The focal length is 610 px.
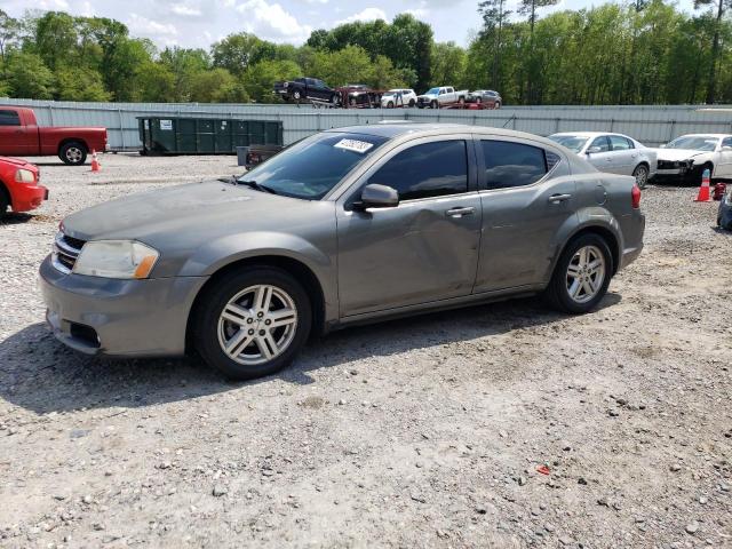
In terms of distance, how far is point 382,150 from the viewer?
4395 mm

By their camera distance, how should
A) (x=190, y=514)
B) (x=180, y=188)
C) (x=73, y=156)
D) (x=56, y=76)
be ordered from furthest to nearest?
(x=56, y=76)
(x=73, y=156)
(x=180, y=188)
(x=190, y=514)

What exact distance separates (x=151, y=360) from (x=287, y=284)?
1.13 metres

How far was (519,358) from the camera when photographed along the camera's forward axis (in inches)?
176

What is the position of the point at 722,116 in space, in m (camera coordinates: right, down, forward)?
(15.62, -6.94, 26.53)

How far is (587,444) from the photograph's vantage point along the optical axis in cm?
329

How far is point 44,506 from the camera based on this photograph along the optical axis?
2619 mm

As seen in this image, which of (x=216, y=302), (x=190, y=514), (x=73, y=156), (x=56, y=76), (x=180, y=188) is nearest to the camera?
(x=190, y=514)

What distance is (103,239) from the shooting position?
3.64 m

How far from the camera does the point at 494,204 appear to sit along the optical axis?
4758mm

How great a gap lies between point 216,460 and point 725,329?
173 inches

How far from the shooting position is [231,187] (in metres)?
4.70

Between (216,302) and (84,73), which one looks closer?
(216,302)

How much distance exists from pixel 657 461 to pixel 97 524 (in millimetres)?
2698

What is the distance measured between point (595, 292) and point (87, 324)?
4256mm

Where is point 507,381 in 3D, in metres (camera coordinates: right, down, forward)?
(0.95, 0.72, 4.07)

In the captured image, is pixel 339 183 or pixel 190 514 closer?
pixel 190 514

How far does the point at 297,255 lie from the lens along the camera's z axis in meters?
3.89

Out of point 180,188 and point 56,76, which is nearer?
point 180,188

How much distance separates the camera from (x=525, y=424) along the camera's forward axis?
11.5 feet

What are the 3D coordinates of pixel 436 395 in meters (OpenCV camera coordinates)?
(0.44, 0.76, 3.82)

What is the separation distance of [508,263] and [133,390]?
2957mm

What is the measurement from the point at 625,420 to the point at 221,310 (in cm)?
251
